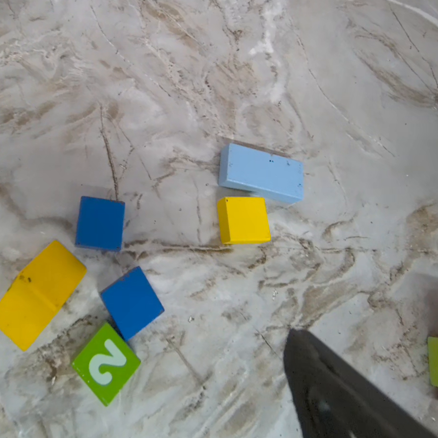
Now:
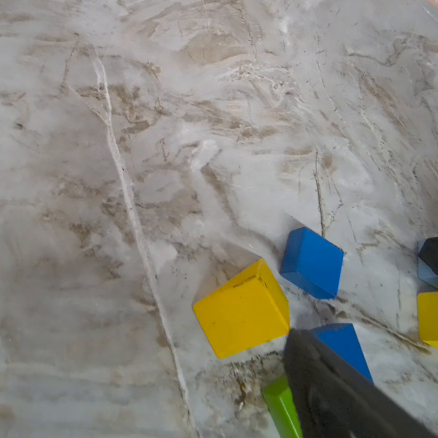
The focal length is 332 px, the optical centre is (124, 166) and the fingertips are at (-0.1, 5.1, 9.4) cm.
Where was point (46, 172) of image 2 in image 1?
out of view
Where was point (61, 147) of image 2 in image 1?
out of view
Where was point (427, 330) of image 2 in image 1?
[224, 233]
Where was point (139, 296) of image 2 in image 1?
out of view
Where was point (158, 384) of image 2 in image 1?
out of view
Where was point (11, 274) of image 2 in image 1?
out of view
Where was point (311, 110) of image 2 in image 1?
[90, 64]
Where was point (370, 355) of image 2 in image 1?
[174, 279]
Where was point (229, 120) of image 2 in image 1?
[1, 115]
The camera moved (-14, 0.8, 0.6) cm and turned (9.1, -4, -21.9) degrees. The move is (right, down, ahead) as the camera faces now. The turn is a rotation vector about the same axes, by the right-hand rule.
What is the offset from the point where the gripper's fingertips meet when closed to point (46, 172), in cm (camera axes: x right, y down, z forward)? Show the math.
Same point in image 1: out of view, so can't triangulate
Estimated depth ~ 20.1 cm
Right of the camera = (x - centre x) * depth / focal length = (46 - 124) * 20.1 / 332 = -4.7 cm
Down from the camera = (y - centre y) * depth / focal length = (172 - 166) * 20.1 / 332 = 0.4 cm
Offset = (right, down, depth) - fingertips = (-4.7, 0.4, 20.1) - (-0.1, 5.1, 9.4) = (-4.6, -4.7, 10.7) cm
If I closed now, would that point be between the fingertips? no
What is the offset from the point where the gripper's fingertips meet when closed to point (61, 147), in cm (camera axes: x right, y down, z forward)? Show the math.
Same point in image 1: out of view, so can't triangulate
Estimated depth ~ 20.9 cm
Right of the camera = (x - centre x) * depth / focal length = (61 - 124) * 20.9 / 332 = -4.0 cm
Down from the camera = (y - centre y) * depth / focal length = (147 - 166) * 20.9 / 332 = -1.2 cm
Offset = (right, down, depth) - fingertips = (-4.0, -1.2, 20.9) - (-0.1, 5.1, 9.4) = (-3.9, -6.3, 11.5) cm
If I closed now, would that point be between the fingertips? no
